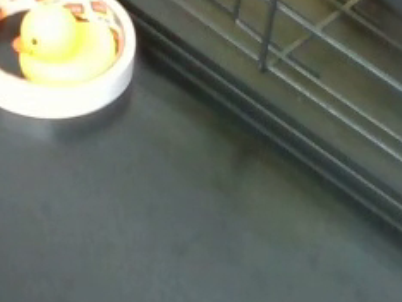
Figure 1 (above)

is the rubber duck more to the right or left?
left

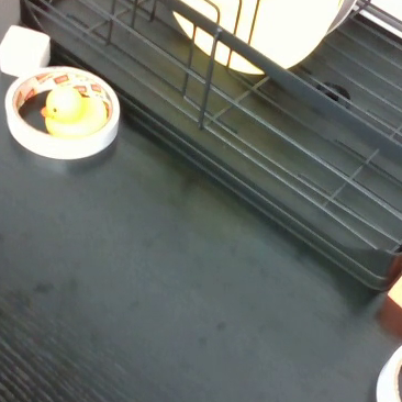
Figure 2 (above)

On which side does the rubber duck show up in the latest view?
left

